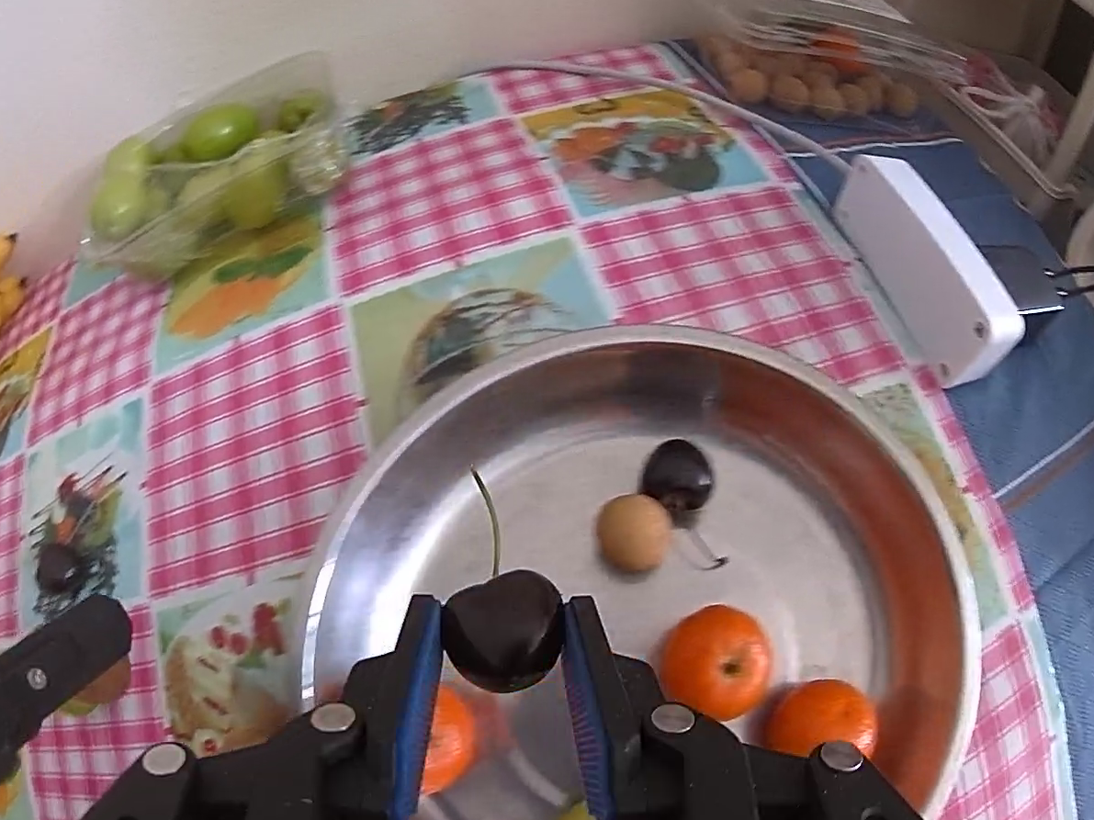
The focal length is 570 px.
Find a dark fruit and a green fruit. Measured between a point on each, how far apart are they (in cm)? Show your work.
Dark fruit: pixel (501, 626), depth ≈ 11.3 cm
Green fruit: pixel (216, 133), depth ≈ 27.5 cm
Offset across the image ≈ 29.5 cm
Depth offset = 27.5 - 11.3 = 16.2 cm
Straight-line distance = sqrt(offset across the image^2 + depth offset^2) = sqrt(29.5^2 + 16.2^2) = 33.7 cm
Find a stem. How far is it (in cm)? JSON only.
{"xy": [471, 468], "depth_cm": 21.3}
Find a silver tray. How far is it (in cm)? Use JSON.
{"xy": [839, 539], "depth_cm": 18.2}
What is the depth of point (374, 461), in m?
0.196
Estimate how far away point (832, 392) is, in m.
0.175
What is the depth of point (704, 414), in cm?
20.5
